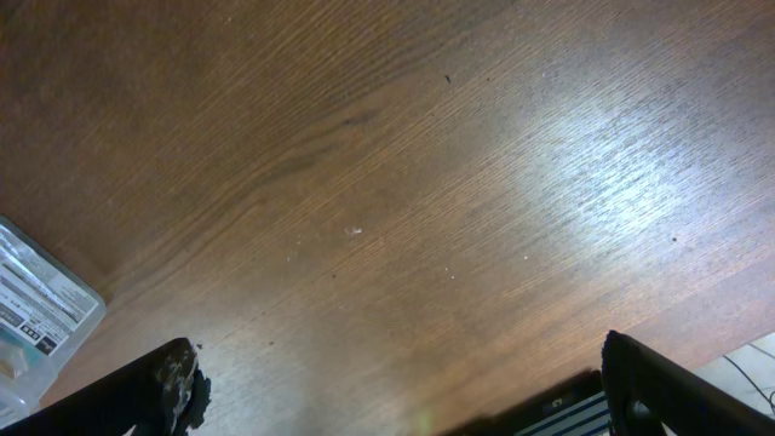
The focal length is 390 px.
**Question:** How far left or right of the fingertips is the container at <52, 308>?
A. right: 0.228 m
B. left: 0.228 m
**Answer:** B. left: 0.228 m

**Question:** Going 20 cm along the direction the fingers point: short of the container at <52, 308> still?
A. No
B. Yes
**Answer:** A. No

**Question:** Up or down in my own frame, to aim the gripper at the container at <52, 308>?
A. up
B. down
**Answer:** B. down

